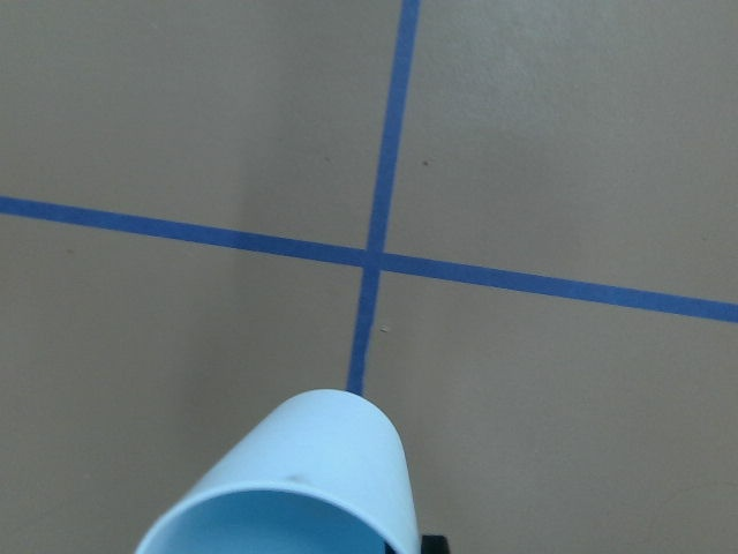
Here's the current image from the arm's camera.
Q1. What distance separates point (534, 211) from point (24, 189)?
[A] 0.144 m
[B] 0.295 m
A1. B

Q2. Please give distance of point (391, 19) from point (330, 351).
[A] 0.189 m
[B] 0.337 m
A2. A

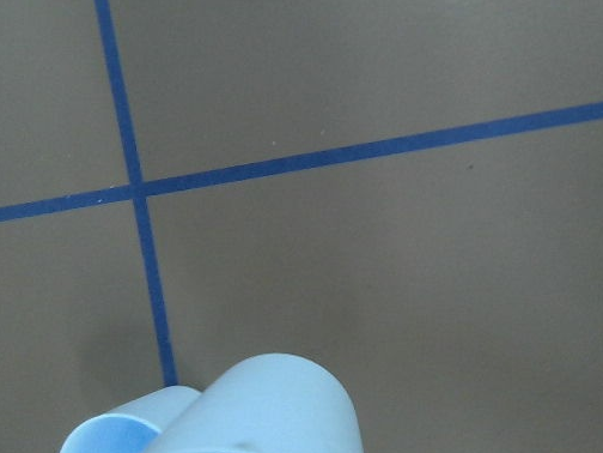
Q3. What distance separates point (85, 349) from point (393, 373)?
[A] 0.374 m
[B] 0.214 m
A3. B

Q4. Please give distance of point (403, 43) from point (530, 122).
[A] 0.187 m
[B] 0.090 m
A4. B

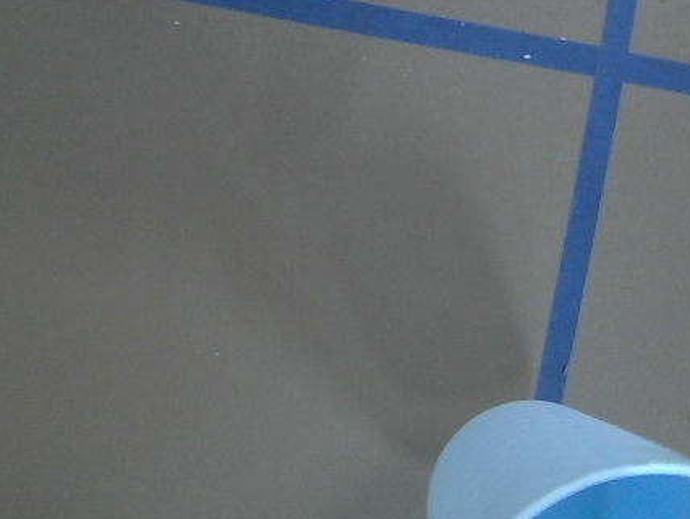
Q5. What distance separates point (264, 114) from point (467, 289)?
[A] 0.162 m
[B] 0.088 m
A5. B

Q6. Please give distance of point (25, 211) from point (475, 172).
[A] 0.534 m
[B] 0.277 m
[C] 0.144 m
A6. C

